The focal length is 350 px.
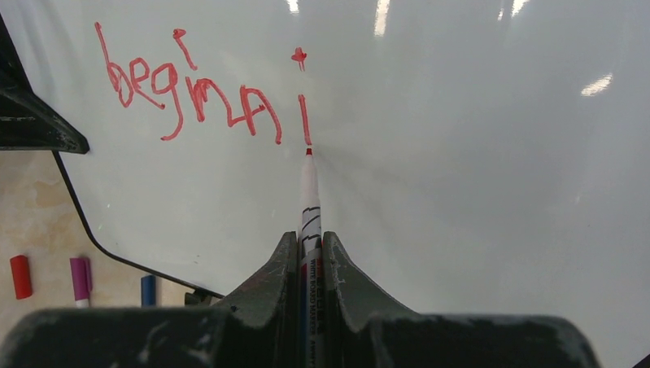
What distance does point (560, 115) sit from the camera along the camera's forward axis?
14.2cm

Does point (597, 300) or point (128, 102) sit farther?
point (128, 102)

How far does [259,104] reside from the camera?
0.183 metres

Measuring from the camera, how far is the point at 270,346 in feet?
0.153

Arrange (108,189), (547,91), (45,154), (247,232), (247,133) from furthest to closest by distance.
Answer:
1. (45,154)
2. (108,189)
3. (247,232)
4. (247,133)
5. (547,91)

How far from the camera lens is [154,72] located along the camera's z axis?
0.192 meters

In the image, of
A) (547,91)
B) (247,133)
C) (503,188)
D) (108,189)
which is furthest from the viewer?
(108,189)

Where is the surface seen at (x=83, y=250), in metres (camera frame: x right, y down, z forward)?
(-0.242, 0.066, 0.346)

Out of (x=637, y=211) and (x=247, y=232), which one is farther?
(x=247, y=232)

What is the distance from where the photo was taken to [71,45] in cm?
19.9

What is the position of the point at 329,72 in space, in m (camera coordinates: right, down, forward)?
(0.002, -0.051, 0.161)

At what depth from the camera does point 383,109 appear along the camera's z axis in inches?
6.44

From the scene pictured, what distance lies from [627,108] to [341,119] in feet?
0.376

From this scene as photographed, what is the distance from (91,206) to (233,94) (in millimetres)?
187

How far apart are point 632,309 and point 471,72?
15.5 cm

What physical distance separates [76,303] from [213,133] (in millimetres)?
257

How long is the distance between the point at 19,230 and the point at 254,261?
0.282m

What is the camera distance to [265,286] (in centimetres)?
8.4

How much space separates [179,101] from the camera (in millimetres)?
198

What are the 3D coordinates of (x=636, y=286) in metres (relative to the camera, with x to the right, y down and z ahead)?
(0.155, 0.051, 0.173)

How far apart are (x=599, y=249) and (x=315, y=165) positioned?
0.472ft

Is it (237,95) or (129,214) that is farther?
(129,214)

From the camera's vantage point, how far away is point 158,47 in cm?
18.2
